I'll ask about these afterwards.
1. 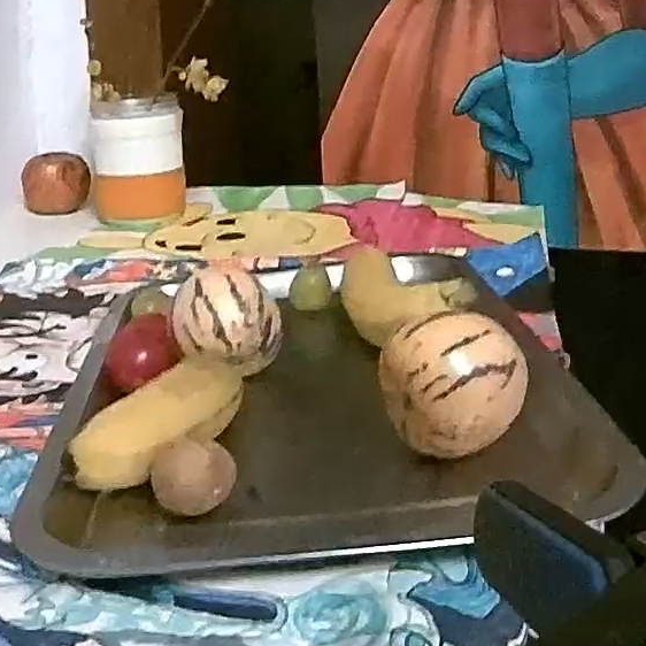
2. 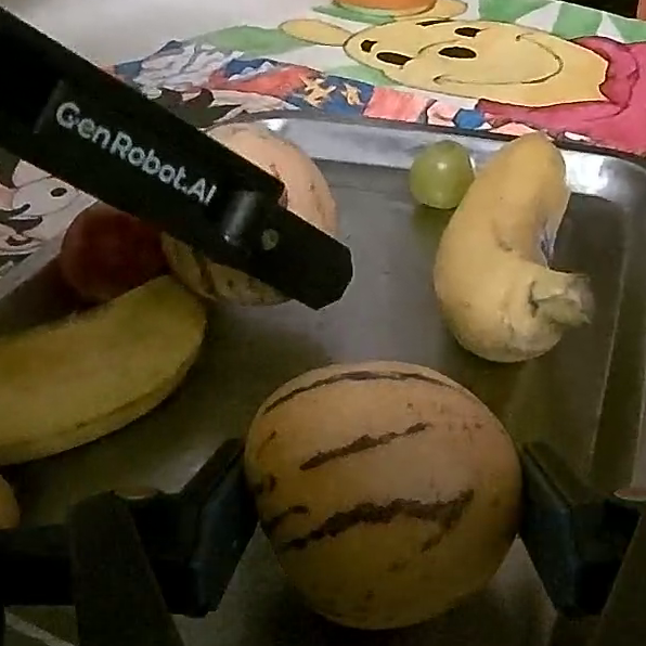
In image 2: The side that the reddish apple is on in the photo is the left.
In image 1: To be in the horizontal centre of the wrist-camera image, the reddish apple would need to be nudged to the right.
